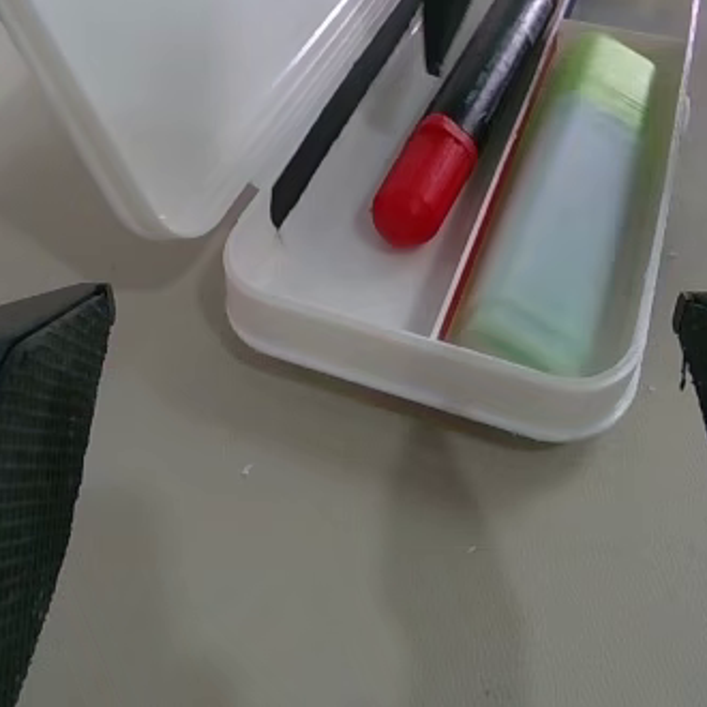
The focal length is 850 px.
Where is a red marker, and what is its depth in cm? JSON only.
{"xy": [438, 159], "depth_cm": 17.8}
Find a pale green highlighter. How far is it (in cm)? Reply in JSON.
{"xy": [534, 309], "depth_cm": 15.3}
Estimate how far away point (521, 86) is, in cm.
20.9
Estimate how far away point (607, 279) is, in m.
0.16
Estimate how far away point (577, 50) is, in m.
0.21
